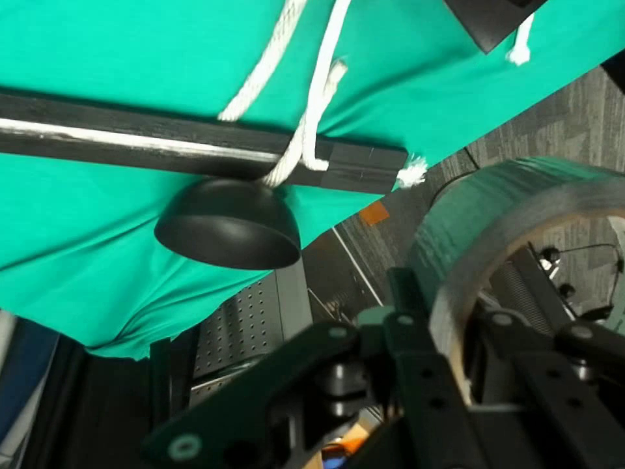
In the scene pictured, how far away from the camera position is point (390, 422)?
0.289ft

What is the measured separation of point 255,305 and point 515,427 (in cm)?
98.6

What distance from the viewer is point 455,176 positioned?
75.93 inches

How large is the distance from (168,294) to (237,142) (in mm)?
272

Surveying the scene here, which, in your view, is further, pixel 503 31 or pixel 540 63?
pixel 540 63

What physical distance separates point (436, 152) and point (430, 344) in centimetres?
54.9

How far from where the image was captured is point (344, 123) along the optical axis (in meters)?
0.550

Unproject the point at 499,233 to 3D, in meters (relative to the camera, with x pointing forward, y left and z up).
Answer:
(0.125, -0.050, 0.000)

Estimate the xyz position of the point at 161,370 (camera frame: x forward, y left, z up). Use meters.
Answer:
(0.709, 0.219, -0.198)

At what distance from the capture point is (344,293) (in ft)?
7.308

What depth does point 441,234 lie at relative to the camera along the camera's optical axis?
0.145m

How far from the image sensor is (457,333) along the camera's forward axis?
0.132 metres

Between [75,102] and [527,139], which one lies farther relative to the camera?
[527,139]

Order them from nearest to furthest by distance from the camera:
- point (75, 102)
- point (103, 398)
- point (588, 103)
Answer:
point (75, 102) → point (103, 398) → point (588, 103)

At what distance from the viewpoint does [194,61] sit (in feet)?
1.586

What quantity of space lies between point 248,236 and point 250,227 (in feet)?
0.040

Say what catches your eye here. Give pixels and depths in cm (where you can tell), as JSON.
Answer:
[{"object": "dark bowl", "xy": [227, 225]}, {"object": "black stick", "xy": [137, 137], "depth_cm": 50.5}]

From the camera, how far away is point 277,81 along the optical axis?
1.669ft
